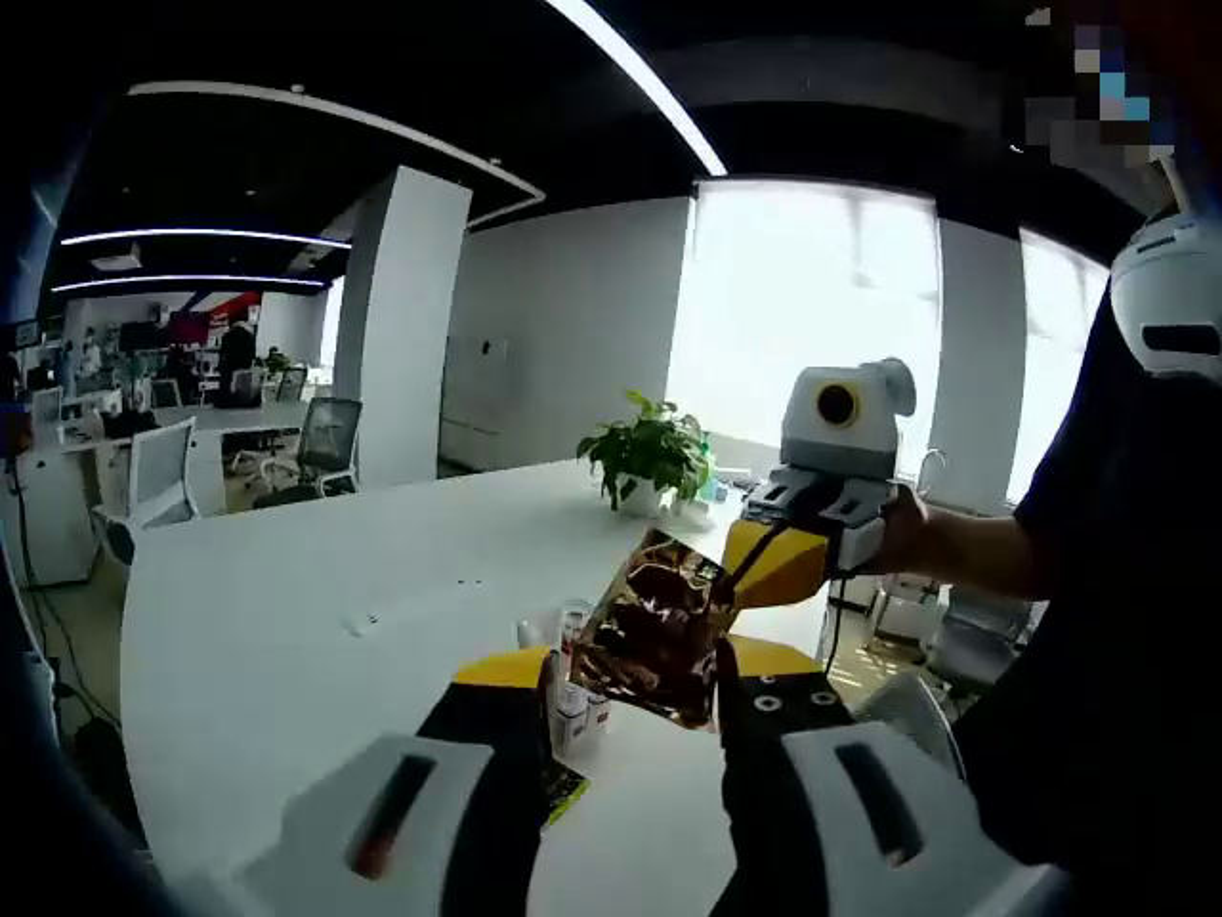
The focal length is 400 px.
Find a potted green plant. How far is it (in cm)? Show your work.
Pixel: (644, 455)
Opposite edges: (611, 422), (691, 499)
Apparent size = √((691 − 611)² + (499 − 422)²) = 111 px
Real size ≈ 33.3 cm
Depth = focal length × real size ÷ apparent size = 400 × 33.3 ÷ 111 = 120.0 cm
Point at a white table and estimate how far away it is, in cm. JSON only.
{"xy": [287, 612], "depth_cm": 44.9}
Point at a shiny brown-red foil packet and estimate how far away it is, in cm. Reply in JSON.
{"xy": [655, 635], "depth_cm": 11.9}
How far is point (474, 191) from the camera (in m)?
2.919
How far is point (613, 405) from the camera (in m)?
2.916
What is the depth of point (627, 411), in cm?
286.6
